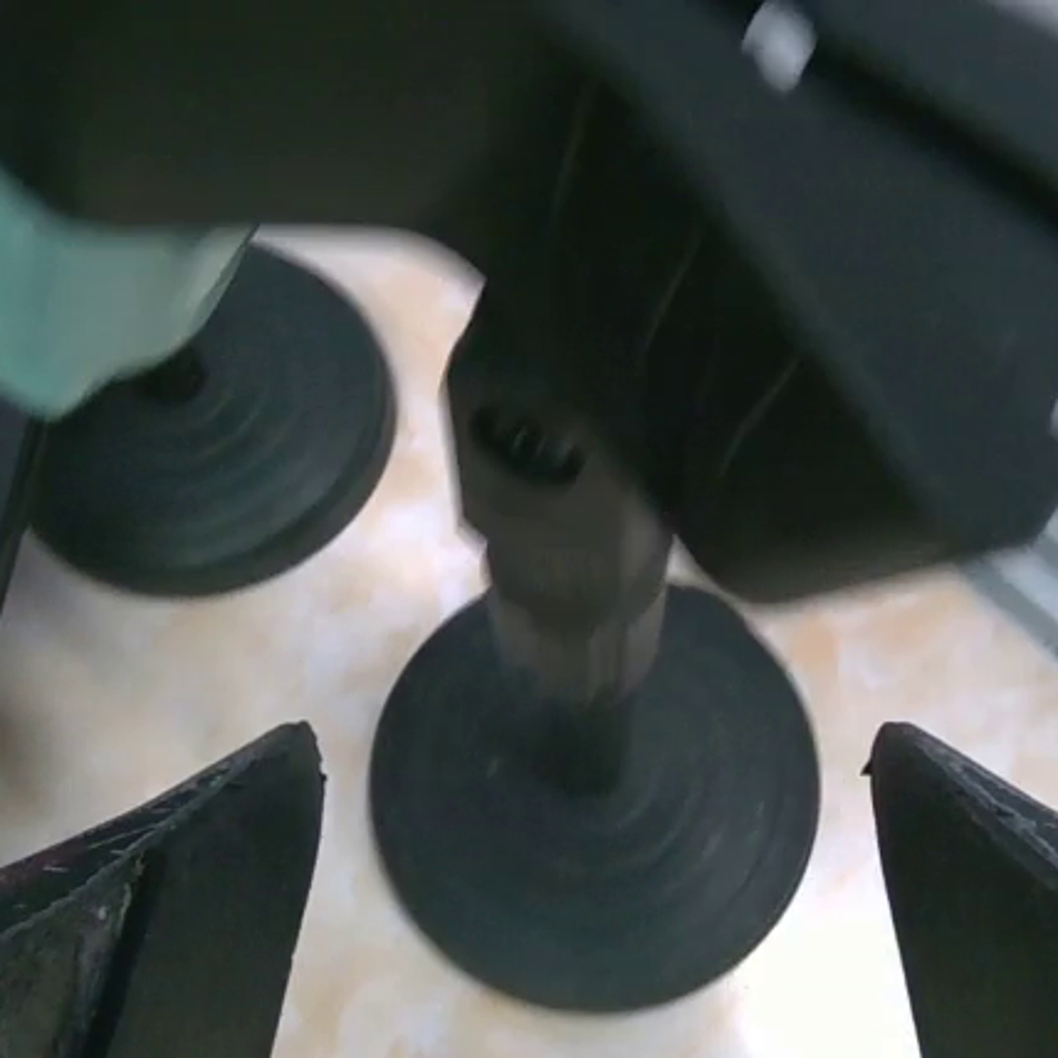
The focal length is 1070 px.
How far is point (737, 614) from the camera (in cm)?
27.2
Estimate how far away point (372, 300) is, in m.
0.322
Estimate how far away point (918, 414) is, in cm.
6.4
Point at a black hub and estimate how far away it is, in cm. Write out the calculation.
Position in the image: (213, 463)
Endpoints: (91, 575), (366, 327)
Size in the image = sqrt((366 - 91)^2 + (575 - 327)^2) = 370 px
Real size ≈ 10.0 cm
Distance from the camera = focal length * real size / size in the image = 1070 * 10.0 / 370 = 28.9 cm
